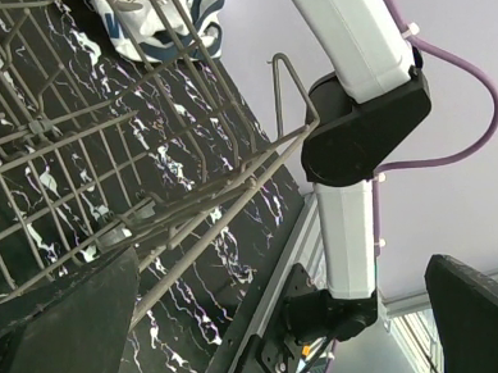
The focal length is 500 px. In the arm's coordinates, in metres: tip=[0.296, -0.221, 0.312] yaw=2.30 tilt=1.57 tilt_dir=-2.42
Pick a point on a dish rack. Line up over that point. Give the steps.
Dish rack: pixel (42, 181)
Going straight down, the gripper lands: left of the picture
Error right in the picture ≈ 0.037 m
Error up in the picture ≈ 0.217 m
Picture right, in the arm's axes = (cos(yaw), sin(yaw)) = (cos(2.30), sin(2.30)) = (-0.666, 0.746)
Picture up, in the arm's axes = (-sin(yaw), cos(yaw)) = (-0.746, -0.666)
Move = error right · picture right + error up · picture up = 0.037 · (-0.666, 0.746) + 0.217 · (-0.746, -0.666) = (-0.187, -0.117) m
New position = tip + move = (0.296, -0.221) + (-0.187, -0.117) = (0.109, -0.338) m
Distance to move = √((-0.187)² + (-0.117)²) = 0.221 m
Lined up already (within 0.02 m)? 0.221 ≥ 0.02, so no
